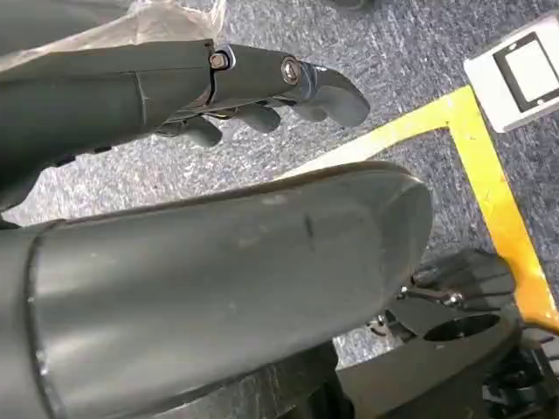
Query: Estimate the distance from the camera to the surface at (463, 266).
Result: 57.1 centimeters
Query: Can you measure the surface at (558, 18) to the surface at (129, 150)?
Result: 84.3 centimeters
Query: Where along the depth axis is the surface at (558, 18), counting from the camera?
Result: 52.1 centimeters
